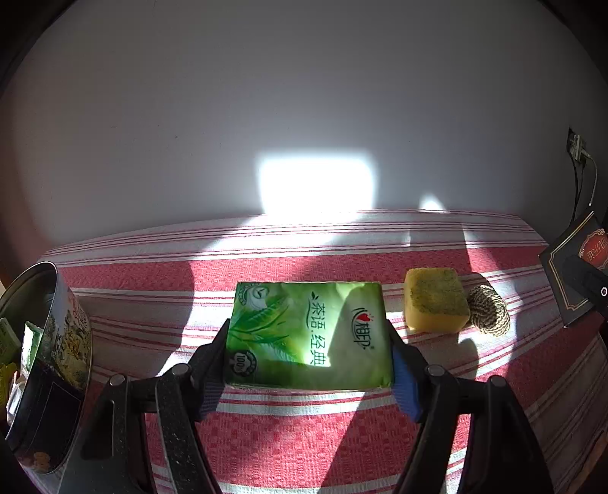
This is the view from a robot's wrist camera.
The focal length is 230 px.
The striped cloth at pixel (304,437) from the green tissue pack at pixel (308,334), distance? (Unit: mm) -> 87 mm
At what distance from the camera does the striped cloth at pixel (304,437) appear? (Unit: mm) -> Close to 119 mm.
Would the green tissue pack at pixel (308,334) be farther from the viewpoint than the point at (383,249)? (Y/N) -> N
